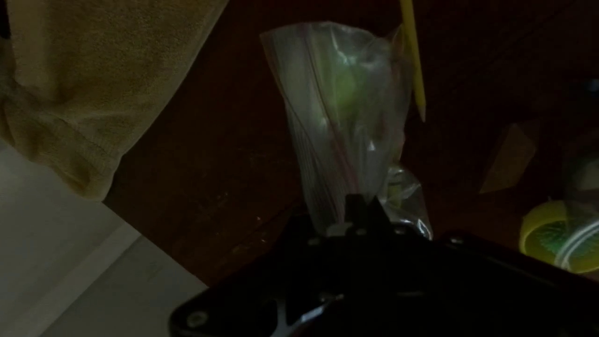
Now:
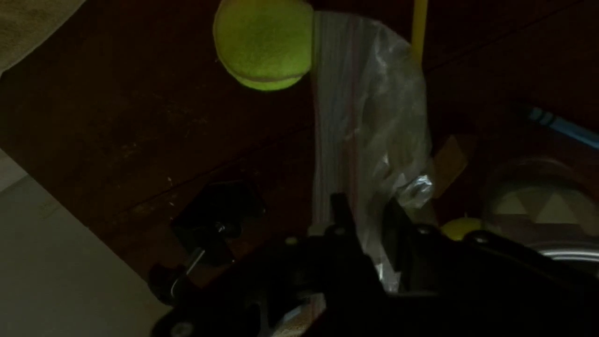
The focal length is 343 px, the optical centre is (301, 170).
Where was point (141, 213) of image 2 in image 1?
[238, 254]
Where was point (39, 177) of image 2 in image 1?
[153, 237]
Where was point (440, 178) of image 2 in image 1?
[509, 167]
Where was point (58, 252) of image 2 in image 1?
[166, 310]
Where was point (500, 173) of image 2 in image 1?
[574, 150]
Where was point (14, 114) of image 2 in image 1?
[131, 187]
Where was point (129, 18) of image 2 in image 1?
[211, 91]
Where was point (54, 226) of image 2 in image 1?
[160, 285]
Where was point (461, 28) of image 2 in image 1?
[495, 28]
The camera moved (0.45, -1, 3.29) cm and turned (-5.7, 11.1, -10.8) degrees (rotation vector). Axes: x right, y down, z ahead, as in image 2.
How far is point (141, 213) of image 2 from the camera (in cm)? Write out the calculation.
In image 1: (238, 254)
Lens distortion: small
With the camera's turn undone = (238, 254) rotated by (5.7, -11.1, 10.8) degrees = (156, 202)
Parallax in x = 156 - 141 = 15 px
Pixels from centre = 156 - 301 = -145 px
Depth = (focal length × move right - pixels from centre × move ahead) / parallax = (343 × 0.45 - (-145) × 3.29) / 15 = (154.35 - (-477.05)) / 15 = 631.4 / 15 = 42.1 cm
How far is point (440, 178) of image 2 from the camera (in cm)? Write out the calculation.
In image 1: (509, 167)
Lens distortion: small
With the camera's turn undone = (509, 167) rotated by (5.7, -11.1, 10.8) degrees = (427, 164)
Parallax in y = 164 - 178 = -14 px
Pixels from centre = 164 - 170 = -6 px
Depth = (focal length × move down - pixels from centre × move ahead) / parallax = (343 × (-1) - (-6) × 3.29) / (-14) = (-343 - (-19.74)) / (-14) = -323.26 / (-14) = 23.1 cm
